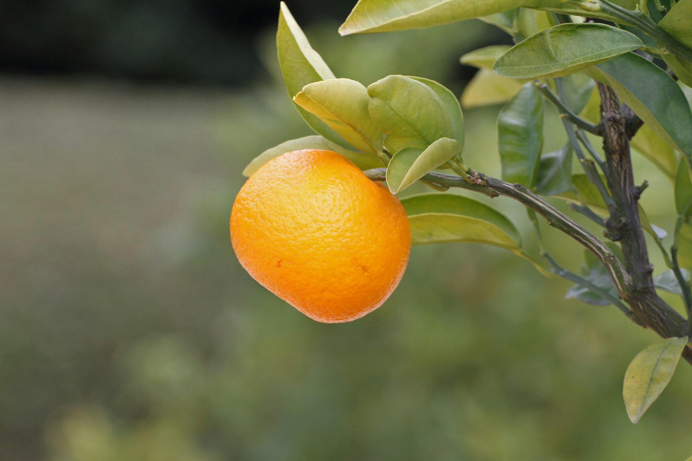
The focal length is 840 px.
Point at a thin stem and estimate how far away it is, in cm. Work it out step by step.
Pixel: (585, 284)
Edges: (543, 257), (631, 312)
Size in the image = √((631 − 543)² + (312 − 257)²) = 104 px
Real size ≈ 4.3 cm
Depth = focal length × real size / size in the image = 840 × 4.3 / 104 = 34.7 cm
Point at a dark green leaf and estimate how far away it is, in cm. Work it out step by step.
Pixel: (565, 50)
Edges: (494, 66), (635, 35)
Size in the image = √((635 − 494)² + (66 − 35)²) = 144 px
Real size ≈ 4.7 cm
Depth = focal length × real size / size in the image = 840 × 4.7 / 144 = 27.4 cm
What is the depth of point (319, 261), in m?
0.31
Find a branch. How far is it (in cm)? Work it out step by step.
Pixel: (529, 203)
Edges: (365, 170), (627, 276)
Size in the image = √((627 − 365)² + (276 − 170)²) = 283 px
Real size ≈ 10.4 cm
Depth = focal length × real size / size in the image = 840 × 10.4 / 283 = 30.9 cm
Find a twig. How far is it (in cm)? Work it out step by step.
Pixel: (567, 111)
Edges: (536, 84), (601, 135)
Size in the image = √((601 − 536)² + (135 − 84)²) = 83 px
Real size ≈ 3.3 cm
Depth = focal length × real size / size in the image = 840 × 3.3 / 83 = 33.4 cm
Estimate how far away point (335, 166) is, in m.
0.32
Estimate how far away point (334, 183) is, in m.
0.31
